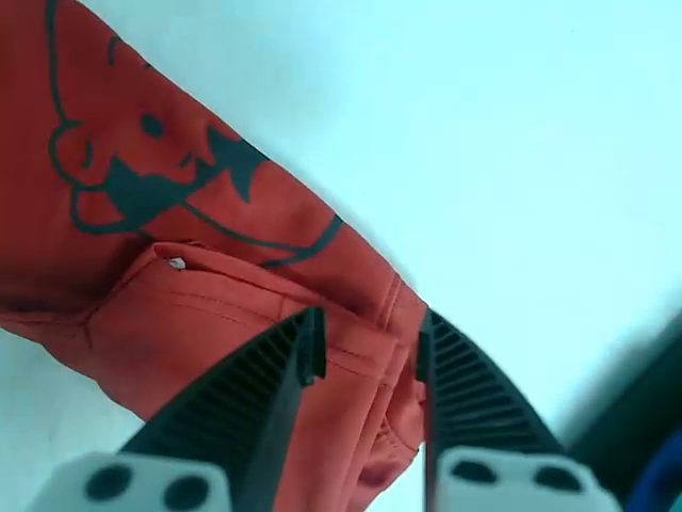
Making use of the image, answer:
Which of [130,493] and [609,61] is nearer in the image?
[130,493]

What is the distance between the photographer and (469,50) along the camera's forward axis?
0.21 metres

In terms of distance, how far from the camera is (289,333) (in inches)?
4.81

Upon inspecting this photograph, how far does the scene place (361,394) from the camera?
7.92 inches

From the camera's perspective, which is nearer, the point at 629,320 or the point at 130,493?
the point at 130,493

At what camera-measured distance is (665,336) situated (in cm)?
23.4

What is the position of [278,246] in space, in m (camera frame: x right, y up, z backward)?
(-0.032, 0.004, -0.204)

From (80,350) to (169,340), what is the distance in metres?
0.03

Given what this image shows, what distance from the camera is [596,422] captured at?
0.763ft

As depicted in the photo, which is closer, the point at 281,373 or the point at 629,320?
the point at 281,373

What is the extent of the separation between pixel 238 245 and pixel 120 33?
9.6 centimetres

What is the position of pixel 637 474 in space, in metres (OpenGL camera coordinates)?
(0.130, -0.100, -0.220)

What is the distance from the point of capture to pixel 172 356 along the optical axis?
0.19 metres

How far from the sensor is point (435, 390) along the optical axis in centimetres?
9.9

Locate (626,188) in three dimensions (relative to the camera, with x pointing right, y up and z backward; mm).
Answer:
(127, 32, -224)

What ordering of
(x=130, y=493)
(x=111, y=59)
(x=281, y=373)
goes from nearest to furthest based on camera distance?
(x=130, y=493)
(x=281, y=373)
(x=111, y=59)

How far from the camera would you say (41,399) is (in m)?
0.20

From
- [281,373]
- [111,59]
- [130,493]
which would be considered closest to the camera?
[130,493]

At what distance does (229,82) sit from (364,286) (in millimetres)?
102

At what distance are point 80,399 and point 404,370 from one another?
0.14 meters

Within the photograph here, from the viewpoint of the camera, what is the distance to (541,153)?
0.22 meters

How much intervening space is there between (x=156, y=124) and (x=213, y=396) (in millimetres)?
139

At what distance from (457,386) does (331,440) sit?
11.5cm
